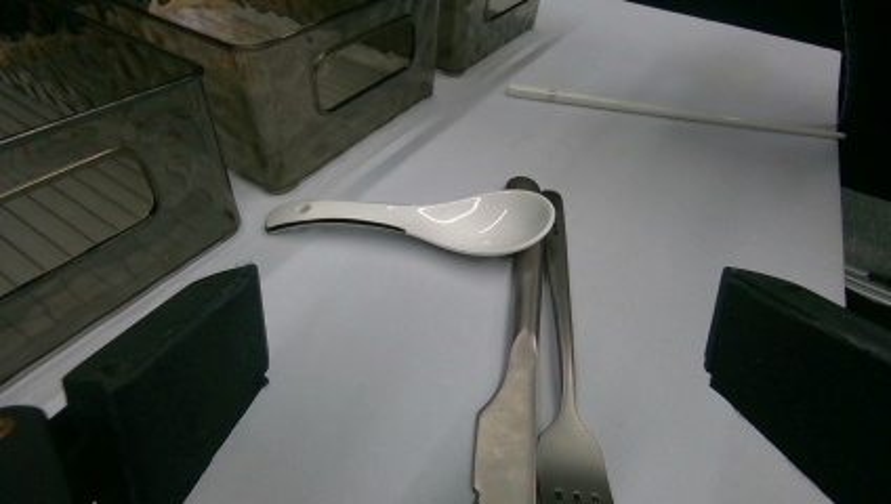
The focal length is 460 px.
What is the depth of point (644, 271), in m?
0.218
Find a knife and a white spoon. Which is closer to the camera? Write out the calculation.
Knife: at (515, 387), depth ≈ 16.9 cm
White spoon: at (440, 221), depth ≈ 22.7 cm
Depths: 16.9 < 22.7
Answer: knife
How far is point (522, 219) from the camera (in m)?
0.224
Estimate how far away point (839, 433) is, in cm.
6.3
